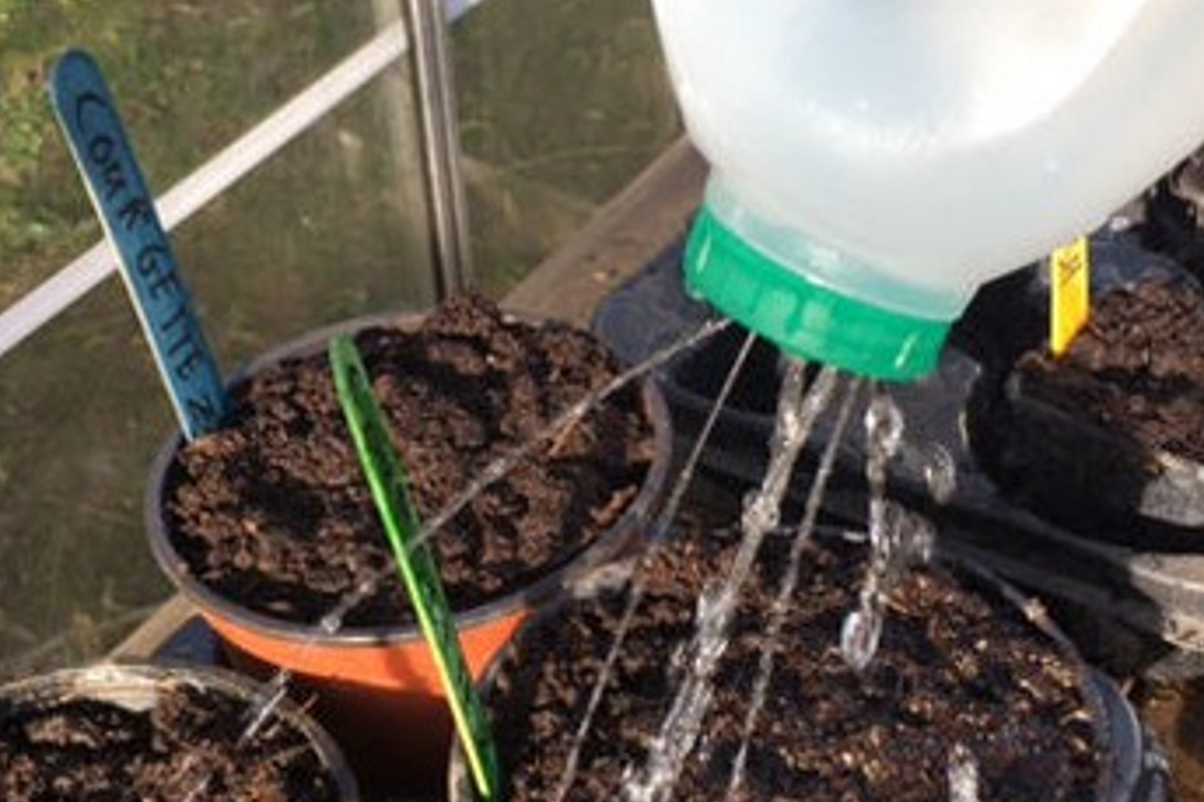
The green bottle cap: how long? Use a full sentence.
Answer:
The longest side of the green bottle cap is approximately 40 millimeters.
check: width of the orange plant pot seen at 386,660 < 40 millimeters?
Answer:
no
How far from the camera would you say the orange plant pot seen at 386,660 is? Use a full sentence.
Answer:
The orange plant pot seen at 386,660 sits 513 millimeters from the camera.
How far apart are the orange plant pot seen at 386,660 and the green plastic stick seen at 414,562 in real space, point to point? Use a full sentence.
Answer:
As the crow flies, the orange plant pot seen at 386,660 to the green plastic stick seen at 414,562 is 68 millimeters.
